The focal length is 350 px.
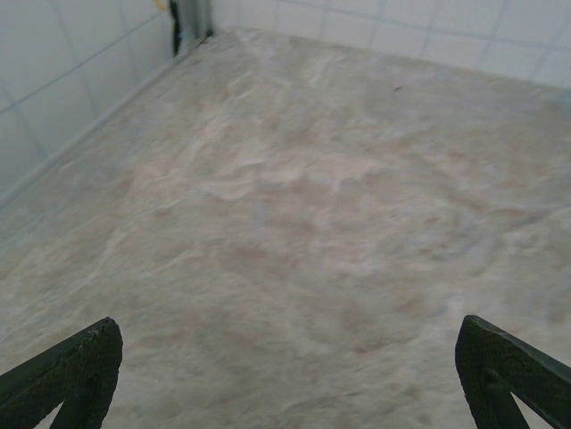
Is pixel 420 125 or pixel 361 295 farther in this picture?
pixel 420 125

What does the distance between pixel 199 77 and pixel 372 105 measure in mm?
203

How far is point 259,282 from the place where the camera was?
22.8 centimetres

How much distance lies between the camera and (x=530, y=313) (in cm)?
22.4

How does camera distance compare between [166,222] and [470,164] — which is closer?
[166,222]

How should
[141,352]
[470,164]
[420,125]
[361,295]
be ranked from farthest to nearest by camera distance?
[420,125]
[470,164]
[361,295]
[141,352]

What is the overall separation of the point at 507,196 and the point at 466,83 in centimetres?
21.0

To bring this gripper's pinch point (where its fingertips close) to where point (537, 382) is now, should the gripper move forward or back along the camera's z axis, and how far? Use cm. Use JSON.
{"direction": "back", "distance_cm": 3.0}

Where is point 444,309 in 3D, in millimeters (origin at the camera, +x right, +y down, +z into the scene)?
(102, 60, 222)

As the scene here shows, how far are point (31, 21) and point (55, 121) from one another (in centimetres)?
8.9

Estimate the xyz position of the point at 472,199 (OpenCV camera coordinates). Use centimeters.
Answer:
(15.8, -1.4, 29.3)

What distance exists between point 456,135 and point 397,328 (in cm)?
23.6

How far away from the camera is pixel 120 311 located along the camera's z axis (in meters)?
0.209

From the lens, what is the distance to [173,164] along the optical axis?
0.301 metres

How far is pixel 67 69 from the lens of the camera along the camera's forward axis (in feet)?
1.150

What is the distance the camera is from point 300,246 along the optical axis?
0.821 feet

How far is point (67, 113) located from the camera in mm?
364

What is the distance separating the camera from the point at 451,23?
458mm

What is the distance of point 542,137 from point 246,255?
342mm

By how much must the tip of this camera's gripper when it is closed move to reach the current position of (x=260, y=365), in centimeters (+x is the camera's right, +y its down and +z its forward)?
(-1.5, 4.9, 9.7)

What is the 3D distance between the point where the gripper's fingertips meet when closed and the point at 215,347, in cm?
11.8

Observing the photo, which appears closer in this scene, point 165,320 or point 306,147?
point 165,320

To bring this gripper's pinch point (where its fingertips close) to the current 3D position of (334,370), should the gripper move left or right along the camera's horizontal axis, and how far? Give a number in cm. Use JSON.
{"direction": "right", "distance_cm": 2.6}

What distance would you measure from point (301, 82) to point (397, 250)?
0.829 ft

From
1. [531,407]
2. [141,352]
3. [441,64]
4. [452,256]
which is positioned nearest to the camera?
[531,407]

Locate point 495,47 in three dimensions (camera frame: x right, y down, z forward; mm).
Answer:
(282, -224, 461)

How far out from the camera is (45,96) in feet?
1.097
